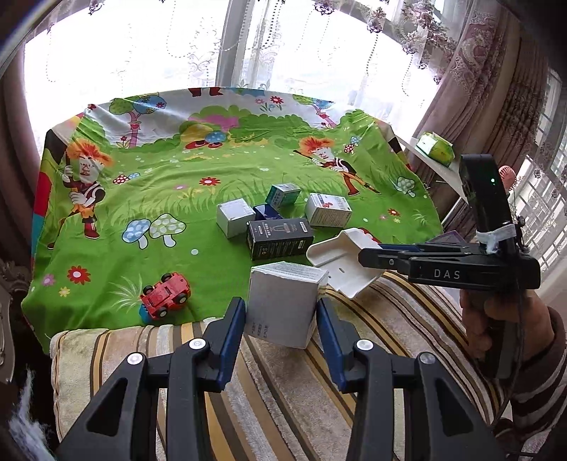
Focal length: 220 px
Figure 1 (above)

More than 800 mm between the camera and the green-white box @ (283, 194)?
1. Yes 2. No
2
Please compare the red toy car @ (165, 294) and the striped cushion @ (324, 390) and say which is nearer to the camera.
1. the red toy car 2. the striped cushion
2
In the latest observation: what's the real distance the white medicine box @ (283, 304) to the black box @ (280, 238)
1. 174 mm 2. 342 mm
1
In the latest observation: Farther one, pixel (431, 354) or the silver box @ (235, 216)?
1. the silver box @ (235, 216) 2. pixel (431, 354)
1
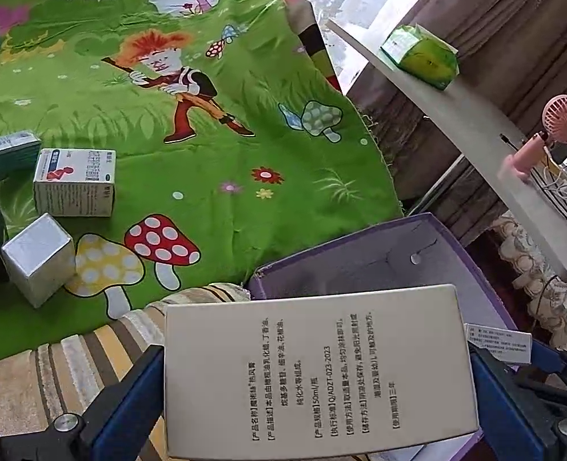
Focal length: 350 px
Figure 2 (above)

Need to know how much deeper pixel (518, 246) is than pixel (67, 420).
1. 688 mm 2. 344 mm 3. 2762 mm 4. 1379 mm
4
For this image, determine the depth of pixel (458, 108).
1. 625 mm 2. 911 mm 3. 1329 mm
1
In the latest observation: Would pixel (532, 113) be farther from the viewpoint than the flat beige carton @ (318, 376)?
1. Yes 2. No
1
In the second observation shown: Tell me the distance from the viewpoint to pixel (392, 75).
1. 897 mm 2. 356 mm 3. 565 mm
3
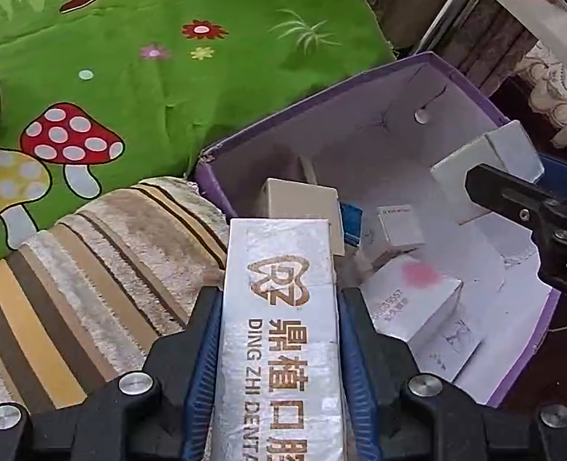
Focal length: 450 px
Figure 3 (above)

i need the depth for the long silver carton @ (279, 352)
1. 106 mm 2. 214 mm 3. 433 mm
1
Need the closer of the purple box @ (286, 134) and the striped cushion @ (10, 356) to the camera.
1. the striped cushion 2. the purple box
1
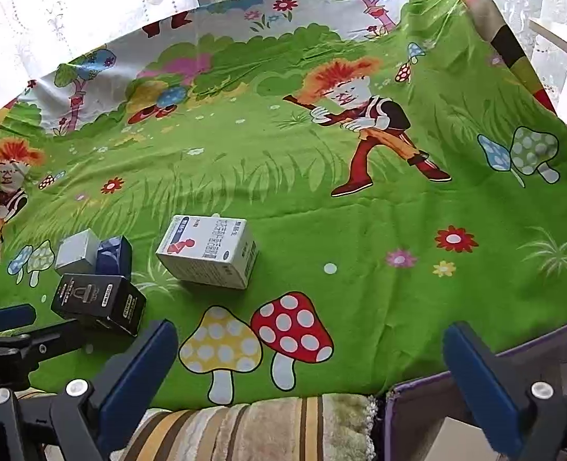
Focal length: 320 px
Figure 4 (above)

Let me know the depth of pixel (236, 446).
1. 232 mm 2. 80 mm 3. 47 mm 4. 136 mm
4
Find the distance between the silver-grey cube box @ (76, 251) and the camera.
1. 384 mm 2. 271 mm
2
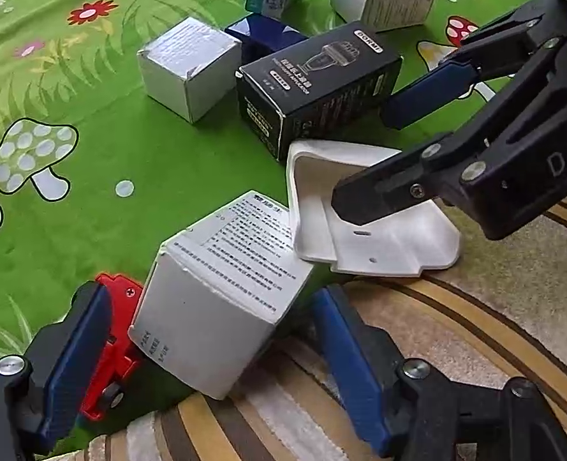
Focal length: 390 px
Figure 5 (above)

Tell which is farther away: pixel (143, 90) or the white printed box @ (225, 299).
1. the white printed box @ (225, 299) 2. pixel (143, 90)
2
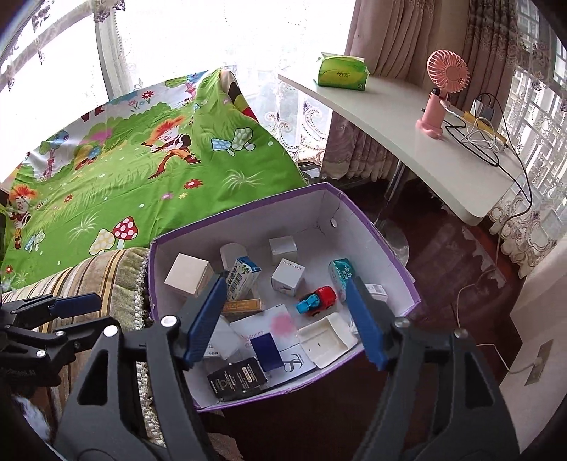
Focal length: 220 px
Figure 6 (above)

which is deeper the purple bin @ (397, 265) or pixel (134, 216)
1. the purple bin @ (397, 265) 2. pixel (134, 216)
2
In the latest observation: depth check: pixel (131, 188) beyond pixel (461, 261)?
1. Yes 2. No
2
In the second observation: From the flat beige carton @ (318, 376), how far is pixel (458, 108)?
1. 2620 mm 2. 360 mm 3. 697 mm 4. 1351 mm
3
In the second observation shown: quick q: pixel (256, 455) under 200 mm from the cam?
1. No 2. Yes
2
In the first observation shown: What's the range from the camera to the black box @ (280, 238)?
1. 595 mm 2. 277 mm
2
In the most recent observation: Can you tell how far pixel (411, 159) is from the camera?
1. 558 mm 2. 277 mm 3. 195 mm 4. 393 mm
2
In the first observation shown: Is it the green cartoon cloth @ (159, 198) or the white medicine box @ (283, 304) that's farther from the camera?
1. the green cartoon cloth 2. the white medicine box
1
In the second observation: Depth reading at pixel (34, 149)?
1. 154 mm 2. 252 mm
2
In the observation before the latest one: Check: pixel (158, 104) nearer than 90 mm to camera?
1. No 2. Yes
1
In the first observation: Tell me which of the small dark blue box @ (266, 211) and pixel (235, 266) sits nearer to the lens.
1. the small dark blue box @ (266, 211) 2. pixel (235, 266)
2
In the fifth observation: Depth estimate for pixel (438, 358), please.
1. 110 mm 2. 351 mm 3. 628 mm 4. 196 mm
1
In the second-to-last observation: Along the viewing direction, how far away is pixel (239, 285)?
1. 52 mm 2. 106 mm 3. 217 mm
2
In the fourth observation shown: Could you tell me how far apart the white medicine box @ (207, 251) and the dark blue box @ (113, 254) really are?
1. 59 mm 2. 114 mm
2
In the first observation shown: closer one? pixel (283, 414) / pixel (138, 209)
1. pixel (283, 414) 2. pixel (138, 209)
1
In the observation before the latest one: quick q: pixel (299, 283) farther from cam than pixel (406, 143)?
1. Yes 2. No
2
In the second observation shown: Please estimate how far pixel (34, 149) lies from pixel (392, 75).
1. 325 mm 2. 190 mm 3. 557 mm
3
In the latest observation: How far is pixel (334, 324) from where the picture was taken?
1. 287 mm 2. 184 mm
1
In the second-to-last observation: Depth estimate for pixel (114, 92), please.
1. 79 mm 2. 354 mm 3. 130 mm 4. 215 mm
4
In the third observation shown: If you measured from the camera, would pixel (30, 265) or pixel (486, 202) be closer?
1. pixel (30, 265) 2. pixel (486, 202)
1
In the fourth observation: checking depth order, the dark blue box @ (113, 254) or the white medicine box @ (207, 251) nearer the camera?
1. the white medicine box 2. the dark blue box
1
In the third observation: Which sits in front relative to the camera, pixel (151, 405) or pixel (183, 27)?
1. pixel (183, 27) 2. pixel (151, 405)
2
